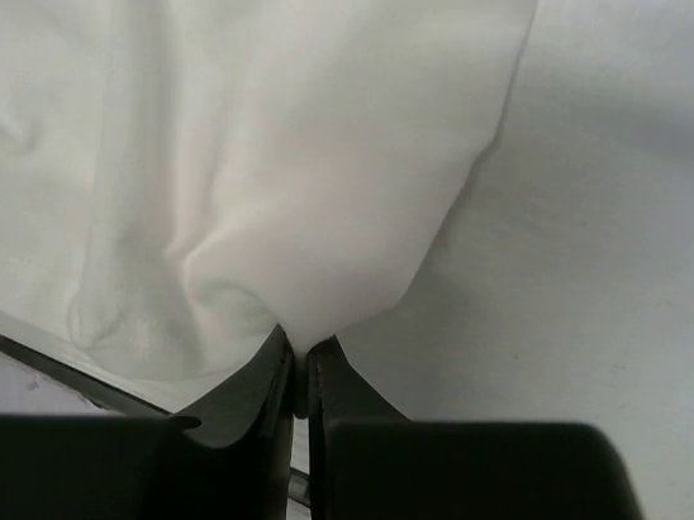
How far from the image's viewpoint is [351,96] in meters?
0.130

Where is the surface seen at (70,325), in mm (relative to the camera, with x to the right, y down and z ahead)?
(-110, 26, 190)

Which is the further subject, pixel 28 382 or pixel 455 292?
pixel 28 382

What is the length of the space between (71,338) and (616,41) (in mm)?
205

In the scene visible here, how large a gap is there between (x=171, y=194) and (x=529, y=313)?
11.2 centimetres

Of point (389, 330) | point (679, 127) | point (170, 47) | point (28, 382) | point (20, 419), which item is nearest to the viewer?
point (20, 419)

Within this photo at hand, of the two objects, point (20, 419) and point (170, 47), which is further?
point (170, 47)

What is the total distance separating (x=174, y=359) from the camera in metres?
0.167

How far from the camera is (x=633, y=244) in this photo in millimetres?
127

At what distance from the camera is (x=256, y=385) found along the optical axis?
0.093m

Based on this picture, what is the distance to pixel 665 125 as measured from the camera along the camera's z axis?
0.115 m

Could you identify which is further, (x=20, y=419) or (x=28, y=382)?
(x=28, y=382)

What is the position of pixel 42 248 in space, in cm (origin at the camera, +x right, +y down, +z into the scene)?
(-11.7, -0.4, 18.5)

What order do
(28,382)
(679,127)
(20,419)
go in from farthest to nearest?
1. (28,382)
2. (679,127)
3. (20,419)

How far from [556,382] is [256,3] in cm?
13.5

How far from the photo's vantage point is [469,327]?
0.149 m

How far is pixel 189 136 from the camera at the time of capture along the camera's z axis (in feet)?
0.473

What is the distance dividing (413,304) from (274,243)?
0.149ft

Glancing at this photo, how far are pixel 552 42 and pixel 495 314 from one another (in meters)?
0.072

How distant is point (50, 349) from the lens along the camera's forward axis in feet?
0.691

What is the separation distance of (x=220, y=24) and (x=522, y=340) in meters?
0.122

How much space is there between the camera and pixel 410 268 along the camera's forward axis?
14.5 centimetres

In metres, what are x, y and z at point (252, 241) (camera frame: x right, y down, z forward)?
(-0.028, -0.006, 0.146)
